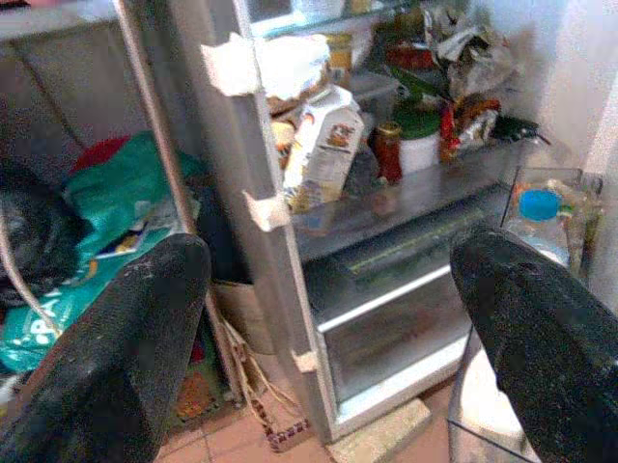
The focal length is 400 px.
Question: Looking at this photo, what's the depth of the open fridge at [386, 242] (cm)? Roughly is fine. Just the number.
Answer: 71

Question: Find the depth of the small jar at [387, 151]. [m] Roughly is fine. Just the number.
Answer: 0.64

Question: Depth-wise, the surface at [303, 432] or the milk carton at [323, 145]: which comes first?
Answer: milk carton at [323, 145]

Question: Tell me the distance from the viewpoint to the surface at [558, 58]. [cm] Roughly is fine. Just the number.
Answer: 61

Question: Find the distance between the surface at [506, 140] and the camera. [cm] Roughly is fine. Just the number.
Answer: 69

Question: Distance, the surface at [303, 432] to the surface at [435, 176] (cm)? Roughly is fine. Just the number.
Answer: 58

